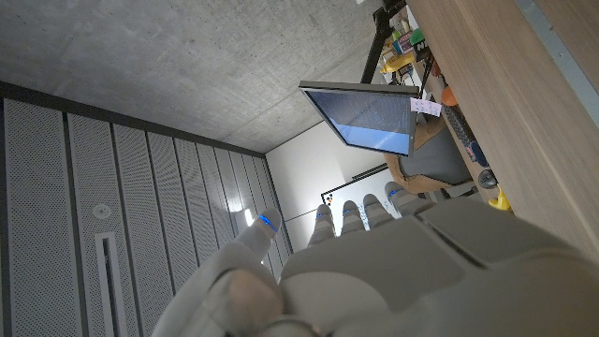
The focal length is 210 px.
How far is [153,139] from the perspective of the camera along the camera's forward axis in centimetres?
149.2

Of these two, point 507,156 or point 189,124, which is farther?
point 189,124

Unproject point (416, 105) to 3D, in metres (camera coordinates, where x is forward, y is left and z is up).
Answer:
(0.585, -0.328, 0.191)

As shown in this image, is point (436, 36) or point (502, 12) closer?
point (502, 12)

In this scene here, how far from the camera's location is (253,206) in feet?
7.166

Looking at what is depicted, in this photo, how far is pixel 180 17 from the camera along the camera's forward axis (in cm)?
95.8

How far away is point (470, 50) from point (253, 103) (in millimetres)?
1596

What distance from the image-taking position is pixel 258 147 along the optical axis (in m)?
2.548

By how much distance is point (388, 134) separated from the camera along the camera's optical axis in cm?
86.2

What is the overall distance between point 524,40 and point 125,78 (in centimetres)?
156.1

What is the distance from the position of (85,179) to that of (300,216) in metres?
1.844

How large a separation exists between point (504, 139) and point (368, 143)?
73.9 centimetres

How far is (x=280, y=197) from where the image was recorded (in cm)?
262.9

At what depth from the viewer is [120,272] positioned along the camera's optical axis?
1061mm

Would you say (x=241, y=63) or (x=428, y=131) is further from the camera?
(x=428, y=131)

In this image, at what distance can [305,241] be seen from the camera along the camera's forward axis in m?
2.427

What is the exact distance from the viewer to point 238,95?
1577 millimetres

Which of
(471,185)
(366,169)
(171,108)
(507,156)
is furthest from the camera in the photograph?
(366,169)

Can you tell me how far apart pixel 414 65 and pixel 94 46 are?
1.609 metres

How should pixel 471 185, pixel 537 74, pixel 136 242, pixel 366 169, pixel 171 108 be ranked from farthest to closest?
pixel 366 169 > pixel 471 185 > pixel 171 108 > pixel 136 242 > pixel 537 74

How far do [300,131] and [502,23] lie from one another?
7.698 feet

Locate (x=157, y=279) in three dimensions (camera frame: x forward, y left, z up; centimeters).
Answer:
(120.5, 82.9, -53.6)

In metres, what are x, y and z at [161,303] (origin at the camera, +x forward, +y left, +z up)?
(1.176, 0.788, -0.651)
